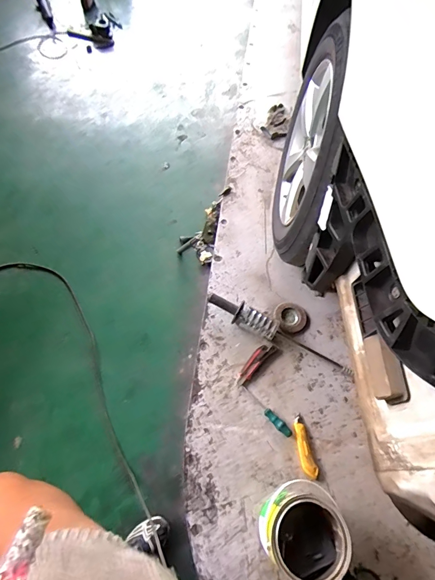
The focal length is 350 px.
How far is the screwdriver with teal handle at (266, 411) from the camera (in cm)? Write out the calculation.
Opposite edges: (243, 387), (292, 433)
Actual size parallel to the image plane ≈ 18.0 cm
Size in the image = √((292 - 243)² + (433 - 387)²) = 67 px
Depth = focal length × actual size / size in the image = 350 × 18.0 / 67 = 94.0 cm
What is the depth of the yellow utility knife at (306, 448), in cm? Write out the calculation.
Opposite edges: (296, 416), (315, 480)
Actual size parallel to the image plane ≈ 17.2 cm
Size in the image = √((315 - 296)² + (480 - 416)²) = 67 px
Depth = focal length × actual size / size in the image = 350 × 17.2 / 67 = 89.9 cm
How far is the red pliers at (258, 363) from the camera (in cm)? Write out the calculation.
Opposite edges: (273, 344), (237, 384)
Actual size parallel to the image plane ≈ 15.0 cm
Size in the image = √((273 - 237)² + (384 - 344)²) = 54 px
Depth = focal length × actual size / size in the image = 350 × 15.0 / 54 = 97.2 cm
